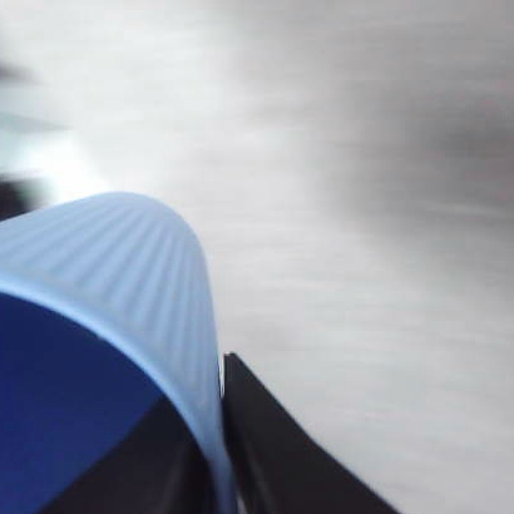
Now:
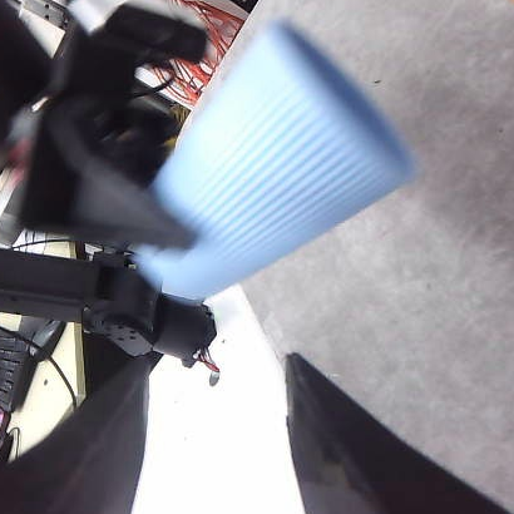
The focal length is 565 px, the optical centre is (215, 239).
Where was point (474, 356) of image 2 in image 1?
[343, 224]
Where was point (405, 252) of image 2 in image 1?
[248, 88]
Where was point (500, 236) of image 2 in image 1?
[367, 54]
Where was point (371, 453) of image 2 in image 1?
on the gripper
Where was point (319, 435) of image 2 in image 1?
on the gripper
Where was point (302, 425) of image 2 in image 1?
on the gripper
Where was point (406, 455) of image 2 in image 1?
on the gripper
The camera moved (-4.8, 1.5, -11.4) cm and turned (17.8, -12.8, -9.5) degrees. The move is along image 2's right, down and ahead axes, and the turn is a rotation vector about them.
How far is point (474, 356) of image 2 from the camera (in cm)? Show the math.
In image 1: (343, 224)
Lens distortion: small
Without the rotation = (343, 224) rotated by (-17.8, 12.8, 9.5) degrees = (481, 447)
Parallax in y = 447 - 356 = 91 px
Pixels from centre = 447 - 239 = 208 px
Depth = (focal length * move down - pixels from centre * move ahead) / parallax = (565 * 1.5 - 208 * (-11.4)) / 91 = (847.5 - (-2371.2)) / 91 = 3218.7 / 91 = 35.4 cm
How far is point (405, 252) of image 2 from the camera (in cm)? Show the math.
In image 1: (248, 88)
Lens distortion: small
Without the rotation = (248, 88) rotated by (-17.8, 12.8, 9.5) degrees = (386, 283)
Parallax in y = 283 - 252 = 31 px
Pixels from centre = 283 - 239 = 44 px
Depth = (focal length * move down - pixels from centre * move ahead) / parallax = (565 * 1.5 - 44 * (-11.4)) / 31 = (847.5 - (-501.6)) / 31 = 1349.1 / 31 = 43.5 cm
